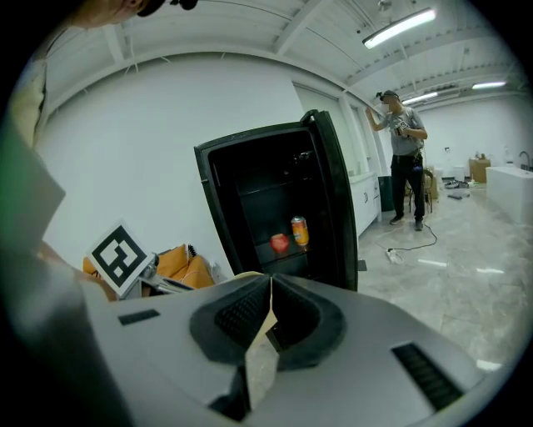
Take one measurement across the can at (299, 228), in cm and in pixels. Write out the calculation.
Physical size ≈ 12.8 cm
Edge pixels: (297, 216), (303, 245)
Size in pixels = √((303 - 297)² + (245 - 216)²) = 30 px
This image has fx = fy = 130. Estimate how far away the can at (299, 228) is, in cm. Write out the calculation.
Depth = focal length × physical size / size in pixels = 130 × 12.8 / 30 = 55.5 cm
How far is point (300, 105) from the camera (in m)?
1.439
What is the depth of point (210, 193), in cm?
33.3
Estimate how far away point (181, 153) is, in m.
0.881
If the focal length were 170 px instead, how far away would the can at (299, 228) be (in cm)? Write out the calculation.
Depth = focal length × physical size / size in pixels = 170 × 12.8 / 30 = 72.5 cm
